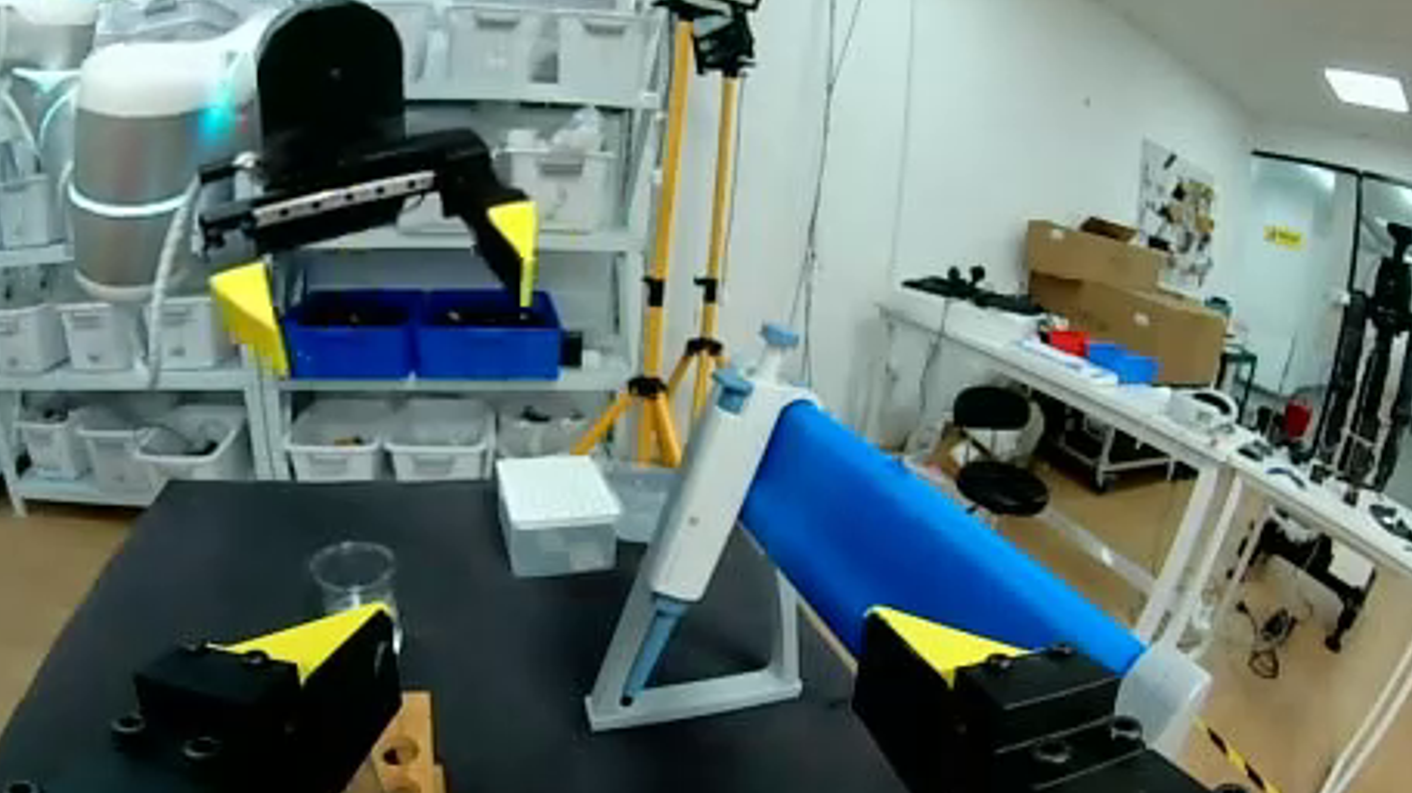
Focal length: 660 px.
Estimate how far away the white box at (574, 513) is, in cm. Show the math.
Physical size ≈ 10.9 cm
Edge pixels: (499, 519), (617, 511)
Size in the image = √((617 − 499)² + (519 − 511)²) = 118 px
Depth = focal length × physical size / size in the image = 660 × 10.9 / 118 = 61.0 cm
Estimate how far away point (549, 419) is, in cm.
217.1
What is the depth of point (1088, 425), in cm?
265.4
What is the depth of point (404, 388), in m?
1.782
